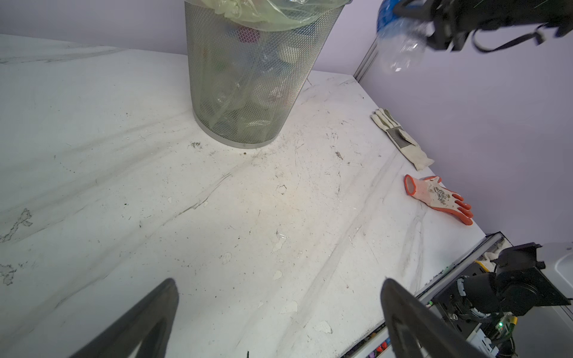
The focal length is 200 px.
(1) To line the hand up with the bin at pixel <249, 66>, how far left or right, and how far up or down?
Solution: Left: 4.4 centimetres, then up: 9.0 centimetres.
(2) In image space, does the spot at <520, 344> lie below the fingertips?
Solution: Yes.
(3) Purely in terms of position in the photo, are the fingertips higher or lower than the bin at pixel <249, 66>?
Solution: Lower.
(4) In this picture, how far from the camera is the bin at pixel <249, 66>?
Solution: Approx. 30.9 centimetres.
